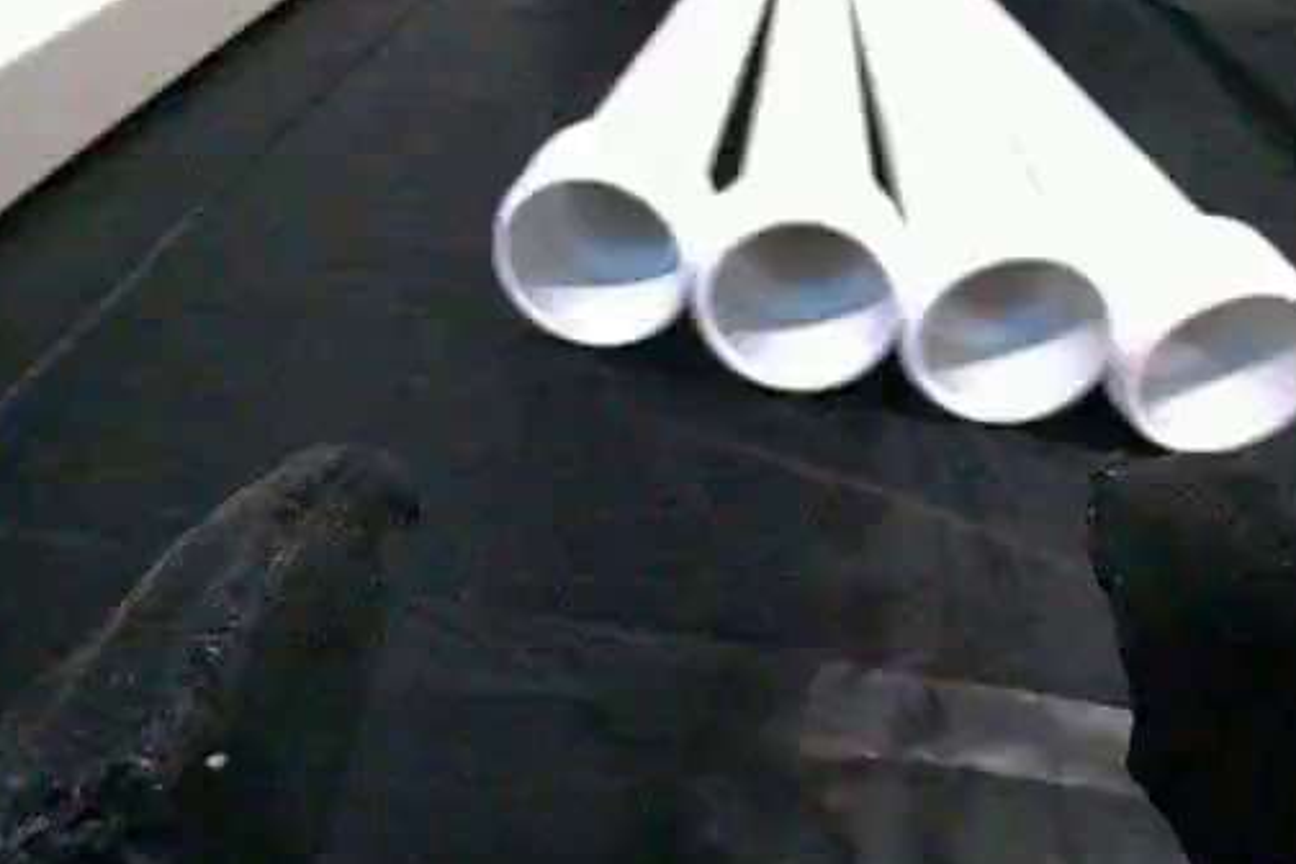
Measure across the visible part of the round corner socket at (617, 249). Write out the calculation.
Actual size ≈ 5.0 cm
Edges: (507, 196), (688, 284)
Size in pixels = √((688 - 507)² + (284 - 196)²) = 201 px
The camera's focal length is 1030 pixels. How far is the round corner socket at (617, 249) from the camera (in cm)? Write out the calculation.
Distance = focal length · actual size / size in pixels = 1030 · 5.0 / 201 = 25.6 cm
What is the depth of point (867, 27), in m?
0.410
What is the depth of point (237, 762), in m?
0.068
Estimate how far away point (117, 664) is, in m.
0.066
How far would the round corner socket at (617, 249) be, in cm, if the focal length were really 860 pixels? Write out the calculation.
Distance = focal length · actual size / size in pixels = 860 · 5.0 / 201 = 21.4 cm
